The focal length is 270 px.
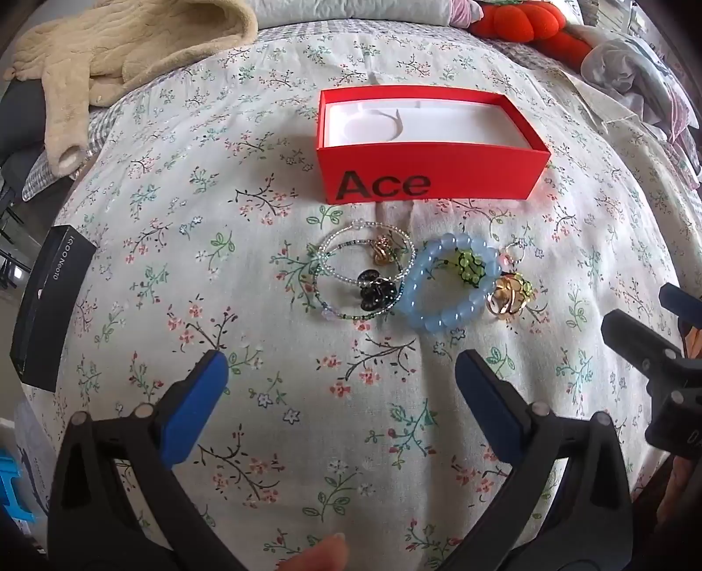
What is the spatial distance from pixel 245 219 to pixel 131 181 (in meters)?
0.204

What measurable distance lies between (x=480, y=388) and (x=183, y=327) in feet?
0.598

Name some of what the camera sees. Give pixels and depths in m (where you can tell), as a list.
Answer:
- floral-print bed cover (272, 439): 0.130 m
- open red cardboard box (432, 182): 0.183 m
- gold wire ring (505, 301)
- chunky pale-blue bead bracelet (448, 286)

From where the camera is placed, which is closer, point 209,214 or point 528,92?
point 209,214

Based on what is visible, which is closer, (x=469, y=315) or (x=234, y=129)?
(x=469, y=315)

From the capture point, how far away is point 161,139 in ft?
0.911

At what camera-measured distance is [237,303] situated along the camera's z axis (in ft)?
0.575

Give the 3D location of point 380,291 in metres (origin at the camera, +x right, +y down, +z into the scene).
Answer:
(0.025, 0.009, 0.161)

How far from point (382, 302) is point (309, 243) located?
0.068 m

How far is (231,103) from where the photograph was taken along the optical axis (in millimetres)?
322

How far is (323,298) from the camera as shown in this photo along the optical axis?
173 millimetres

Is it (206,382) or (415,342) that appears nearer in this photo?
(206,382)

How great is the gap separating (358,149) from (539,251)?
0.161 metres

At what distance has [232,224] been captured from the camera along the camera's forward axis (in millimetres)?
197

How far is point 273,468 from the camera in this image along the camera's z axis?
122mm

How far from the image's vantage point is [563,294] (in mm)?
151

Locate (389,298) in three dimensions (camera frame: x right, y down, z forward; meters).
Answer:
(0.031, 0.013, 0.163)

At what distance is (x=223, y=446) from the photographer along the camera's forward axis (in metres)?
0.128
